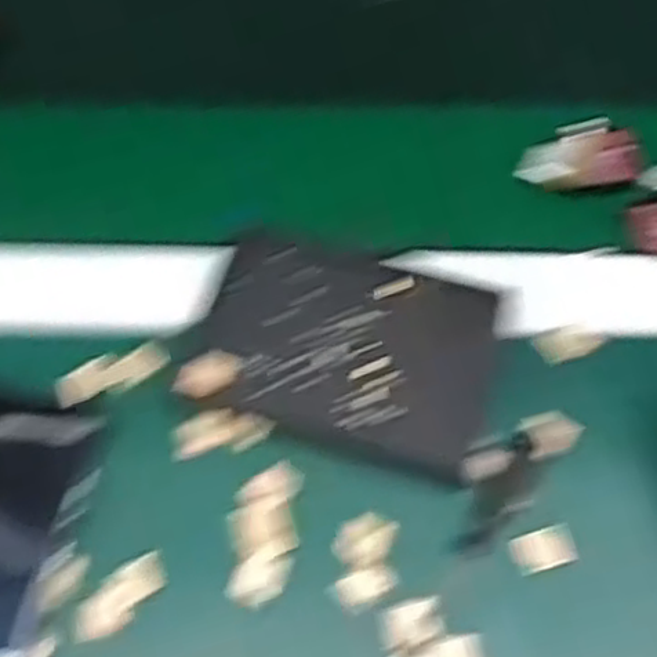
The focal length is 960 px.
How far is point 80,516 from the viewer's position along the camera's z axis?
422 mm

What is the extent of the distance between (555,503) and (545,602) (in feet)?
0.132

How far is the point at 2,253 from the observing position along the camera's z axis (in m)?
0.520

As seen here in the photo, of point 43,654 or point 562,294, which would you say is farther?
point 562,294

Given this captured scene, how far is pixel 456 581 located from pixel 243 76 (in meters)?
0.588

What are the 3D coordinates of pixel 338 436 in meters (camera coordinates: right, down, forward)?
(0.004, 0.047, 0.433)

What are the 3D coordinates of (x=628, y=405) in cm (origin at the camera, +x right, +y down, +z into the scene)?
(13.4, 3.3, 44.5)

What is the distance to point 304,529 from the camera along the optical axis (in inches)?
16.66

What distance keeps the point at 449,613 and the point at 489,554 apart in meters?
0.029

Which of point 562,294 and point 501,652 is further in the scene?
point 562,294

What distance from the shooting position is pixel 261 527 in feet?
1.380

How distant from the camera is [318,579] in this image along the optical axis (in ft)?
1.368

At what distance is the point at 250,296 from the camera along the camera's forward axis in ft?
1.514

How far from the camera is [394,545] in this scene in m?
0.421

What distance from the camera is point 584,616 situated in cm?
41.8

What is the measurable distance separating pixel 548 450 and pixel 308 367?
11.0 centimetres

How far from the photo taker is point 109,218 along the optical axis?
801 mm

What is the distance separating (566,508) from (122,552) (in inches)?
7.50

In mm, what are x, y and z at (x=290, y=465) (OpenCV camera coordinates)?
(-17, 59, 433)

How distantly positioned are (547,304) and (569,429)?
6.3cm
